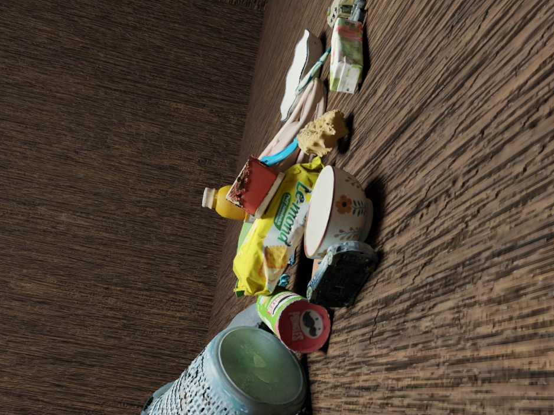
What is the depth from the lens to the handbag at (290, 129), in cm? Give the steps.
Opposite edges: (326, 90), (273, 167)
Actual span parallel to the image plane ≈ 18.7 cm
Apparent span = √((326 - 273)² + (167 - 90)²) = 93 px
Focal length ≈ 540 px
Depth = focal length · actual span / apparent span = 540 · 18.7 / 93 = 108.6 cm
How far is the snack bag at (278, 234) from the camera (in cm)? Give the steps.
Opposite edges: (317, 157), (242, 294)
Actual span parallel to the image plane ≈ 26.2 cm
Apparent span = √((317 - 242)² + (294 - 157)²) = 156 px
Depth = focal length · actual span / apparent span = 540 · 26.2 / 156 = 90.7 cm
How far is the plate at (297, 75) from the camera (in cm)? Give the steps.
Opposite edges: (320, 41), (280, 120)
Actual span parallel to the image plane ≈ 19.8 cm
Apparent span = √((320 - 280)² + (120 - 41)²) = 89 px
Depth = focal length · actual span / apparent span = 540 · 19.8 / 89 = 120.1 cm
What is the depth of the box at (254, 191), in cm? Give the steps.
Opposite edges: (268, 166), (242, 209)
Actual span parallel to the image plane ≈ 8.6 cm
Apparent span = √((268 - 242)² + (209 - 166)²) = 50 px
Depth = focal length · actual span / apparent span = 540 · 8.6 / 50 = 92.9 cm
